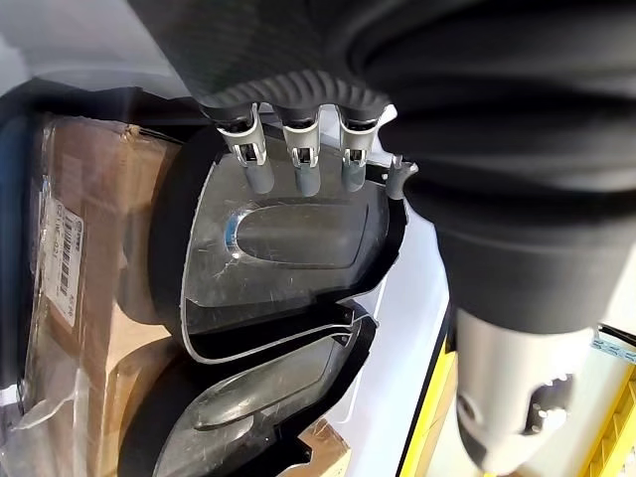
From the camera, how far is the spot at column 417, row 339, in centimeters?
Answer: ~41.9 cm
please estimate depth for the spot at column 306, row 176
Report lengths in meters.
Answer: ~0.171 m
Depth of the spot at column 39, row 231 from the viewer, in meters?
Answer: ~0.247 m
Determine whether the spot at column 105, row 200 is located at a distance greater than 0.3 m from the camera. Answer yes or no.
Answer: no
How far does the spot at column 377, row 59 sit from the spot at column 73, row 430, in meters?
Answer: ~0.288 m
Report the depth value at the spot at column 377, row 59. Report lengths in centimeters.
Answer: ~5.5 cm
